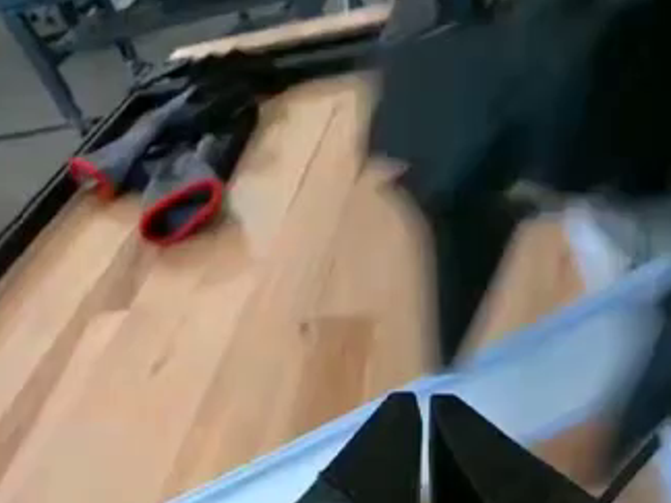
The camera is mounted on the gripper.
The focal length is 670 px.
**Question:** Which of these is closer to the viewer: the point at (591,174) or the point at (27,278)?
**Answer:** point at (591,174)

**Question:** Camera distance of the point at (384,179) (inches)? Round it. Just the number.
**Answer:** 21

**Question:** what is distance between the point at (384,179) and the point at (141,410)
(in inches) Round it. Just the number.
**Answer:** 10

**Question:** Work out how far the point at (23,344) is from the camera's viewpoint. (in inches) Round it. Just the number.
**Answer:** 19

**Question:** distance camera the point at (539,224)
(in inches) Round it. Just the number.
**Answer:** 17

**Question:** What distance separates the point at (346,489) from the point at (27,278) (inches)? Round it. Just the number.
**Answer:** 22

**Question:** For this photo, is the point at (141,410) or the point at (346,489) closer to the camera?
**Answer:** point at (346,489)

